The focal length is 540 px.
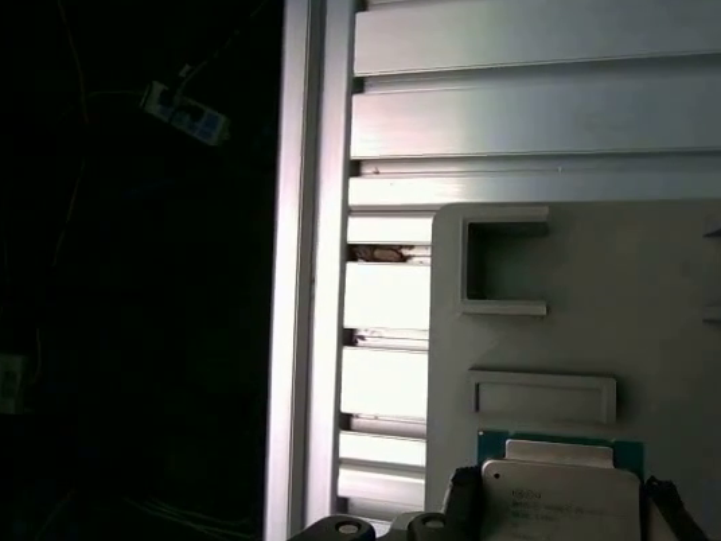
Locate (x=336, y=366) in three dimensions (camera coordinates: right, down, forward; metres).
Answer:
(-0.011, 0.045, 0.247)

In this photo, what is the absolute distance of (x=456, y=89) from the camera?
24.1 cm

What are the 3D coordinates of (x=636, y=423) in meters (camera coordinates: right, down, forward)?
(0.109, 0.060, 0.202)

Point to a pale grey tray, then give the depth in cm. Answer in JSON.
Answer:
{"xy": [702, 368], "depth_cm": 19.7}

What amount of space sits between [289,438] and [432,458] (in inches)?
2.71

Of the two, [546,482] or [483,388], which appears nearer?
[546,482]

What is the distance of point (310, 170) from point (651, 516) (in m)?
0.194

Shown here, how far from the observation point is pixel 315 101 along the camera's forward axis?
259 millimetres

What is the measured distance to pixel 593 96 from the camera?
0.224 metres

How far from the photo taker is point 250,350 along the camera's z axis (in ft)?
3.628

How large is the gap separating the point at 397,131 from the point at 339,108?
0.099 ft

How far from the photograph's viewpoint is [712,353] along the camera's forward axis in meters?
0.196

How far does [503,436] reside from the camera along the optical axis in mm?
164

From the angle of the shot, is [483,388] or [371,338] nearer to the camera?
[483,388]

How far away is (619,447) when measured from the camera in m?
0.150

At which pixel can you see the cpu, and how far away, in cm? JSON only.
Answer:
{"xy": [561, 517], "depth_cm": 13.9}

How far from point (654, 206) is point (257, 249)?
3.171 ft

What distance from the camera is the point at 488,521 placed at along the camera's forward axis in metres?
0.144

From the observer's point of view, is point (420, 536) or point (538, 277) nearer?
point (420, 536)
